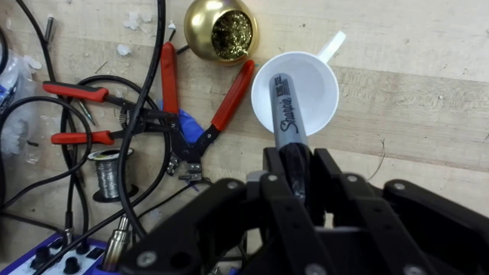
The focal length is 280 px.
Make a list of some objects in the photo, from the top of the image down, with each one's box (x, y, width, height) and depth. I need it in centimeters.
- black cable: [0, 28, 9, 47]; 35.5 cm
- white mug: [251, 31, 95, 105]; 23.4 cm
- red handled pliers: [160, 42, 95, 140]; 34.4 cm
- clear plastic bag: [0, 50, 39, 109]; 36.5 cm
- red handled pliers: [43, 81, 135, 64]; 33.3 cm
- black cable: [62, 119, 27, 114]; 39.1 cm
- solder wire spool: [88, 148, 51, 55]; 32.5 cm
- white and purple electronic device: [0, 234, 106, 41]; 36.5 cm

